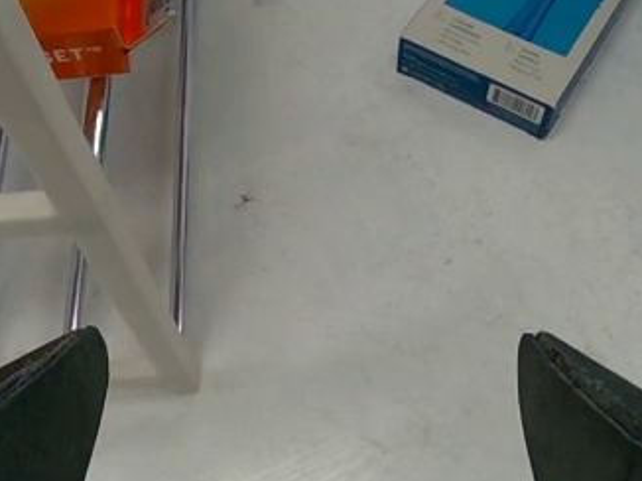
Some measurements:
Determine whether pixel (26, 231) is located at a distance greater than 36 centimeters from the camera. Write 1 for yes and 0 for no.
0

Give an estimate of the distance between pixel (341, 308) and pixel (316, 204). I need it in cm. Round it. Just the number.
7

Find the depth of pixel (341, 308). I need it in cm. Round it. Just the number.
45

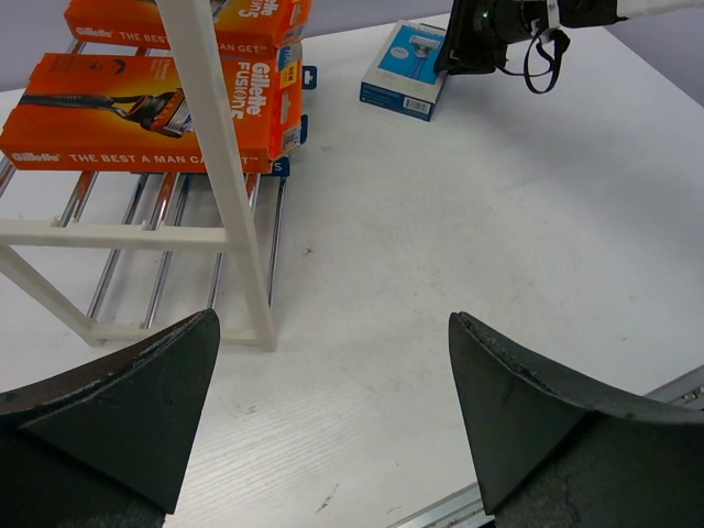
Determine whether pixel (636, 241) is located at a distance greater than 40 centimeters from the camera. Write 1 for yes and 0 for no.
1

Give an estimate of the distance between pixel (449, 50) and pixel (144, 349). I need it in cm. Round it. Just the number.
60

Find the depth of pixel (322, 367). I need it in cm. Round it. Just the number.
43

